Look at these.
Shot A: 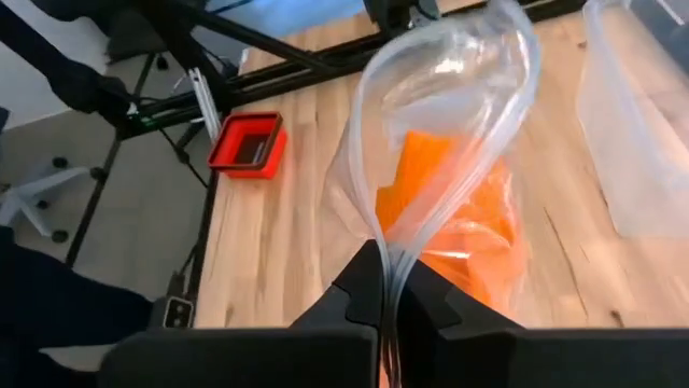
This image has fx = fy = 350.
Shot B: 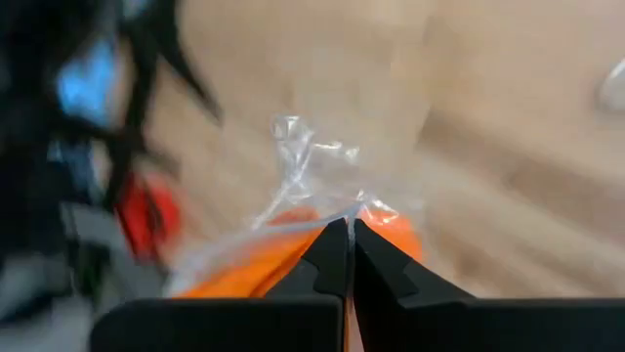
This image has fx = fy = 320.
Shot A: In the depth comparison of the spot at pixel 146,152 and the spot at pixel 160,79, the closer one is the spot at pixel 146,152.
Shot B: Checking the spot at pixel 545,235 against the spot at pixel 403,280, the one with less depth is the spot at pixel 403,280.
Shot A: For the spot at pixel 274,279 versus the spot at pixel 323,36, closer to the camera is the spot at pixel 274,279.
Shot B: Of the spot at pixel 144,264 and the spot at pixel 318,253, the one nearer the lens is the spot at pixel 318,253.
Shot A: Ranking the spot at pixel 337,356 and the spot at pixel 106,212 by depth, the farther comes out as the spot at pixel 106,212.
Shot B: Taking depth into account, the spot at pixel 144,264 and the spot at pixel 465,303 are 25.7 in apart.
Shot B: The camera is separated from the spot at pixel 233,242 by 19.7 in.
